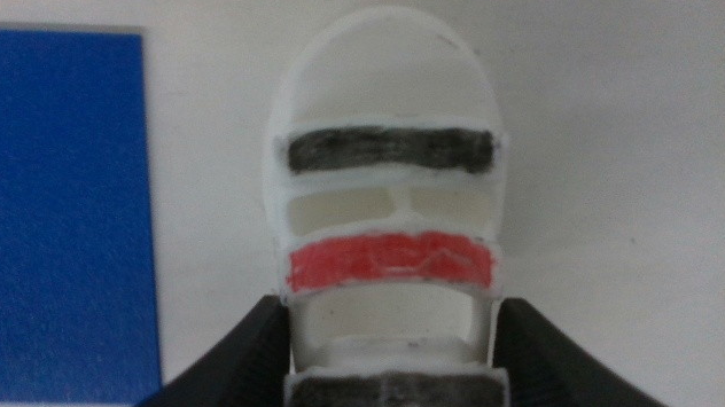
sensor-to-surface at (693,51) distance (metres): 0.134
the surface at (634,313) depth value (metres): 0.146
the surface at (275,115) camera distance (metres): 0.130
